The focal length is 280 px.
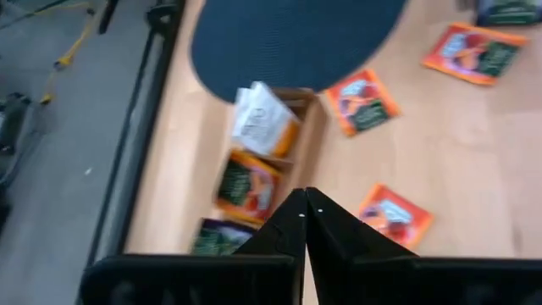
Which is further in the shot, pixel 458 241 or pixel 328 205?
pixel 458 241

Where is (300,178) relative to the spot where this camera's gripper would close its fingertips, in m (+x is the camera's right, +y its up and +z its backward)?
(0.019, -0.006, -0.188)

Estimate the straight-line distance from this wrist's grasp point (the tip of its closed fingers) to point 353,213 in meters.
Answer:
0.212

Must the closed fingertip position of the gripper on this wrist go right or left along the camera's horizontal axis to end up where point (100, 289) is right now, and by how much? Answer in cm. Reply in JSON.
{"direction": "left", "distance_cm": 3.3}

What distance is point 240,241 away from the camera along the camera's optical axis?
300mm

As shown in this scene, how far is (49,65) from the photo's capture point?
263.4 centimetres

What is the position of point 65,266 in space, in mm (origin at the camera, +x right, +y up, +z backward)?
(-1286, -690, -1678)

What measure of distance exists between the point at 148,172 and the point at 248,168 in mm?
232

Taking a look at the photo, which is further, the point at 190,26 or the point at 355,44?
the point at 190,26

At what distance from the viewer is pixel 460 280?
0.035 meters

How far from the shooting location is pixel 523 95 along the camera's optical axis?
0.275 metres

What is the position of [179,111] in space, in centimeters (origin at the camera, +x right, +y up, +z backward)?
(-15.9, 7.4, -46.6)

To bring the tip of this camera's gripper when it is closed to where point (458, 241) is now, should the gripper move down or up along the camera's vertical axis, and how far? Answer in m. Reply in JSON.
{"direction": "down", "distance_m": 0.063}

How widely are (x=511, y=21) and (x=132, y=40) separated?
8.159 ft

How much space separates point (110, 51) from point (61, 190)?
1.186 m

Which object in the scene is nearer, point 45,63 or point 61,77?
point 61,77

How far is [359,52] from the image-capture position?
0.365m

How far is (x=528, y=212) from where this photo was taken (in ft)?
0.800

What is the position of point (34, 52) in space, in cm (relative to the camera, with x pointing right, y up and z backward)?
(-251.2, 107.1, -285.2)

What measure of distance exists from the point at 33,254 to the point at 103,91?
1.235 metres

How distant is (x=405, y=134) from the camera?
30.9 cm

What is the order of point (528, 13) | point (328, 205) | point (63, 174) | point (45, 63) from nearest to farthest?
point (328, 205)
point (528, 13)
point (63, 174)
point (45, 63)

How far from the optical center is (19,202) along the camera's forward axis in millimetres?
2091

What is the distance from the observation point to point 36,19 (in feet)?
10.077

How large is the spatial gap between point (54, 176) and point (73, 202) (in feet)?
1.196

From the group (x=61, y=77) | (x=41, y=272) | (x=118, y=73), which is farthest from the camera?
(x=61, y=77)

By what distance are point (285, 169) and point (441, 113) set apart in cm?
18.6
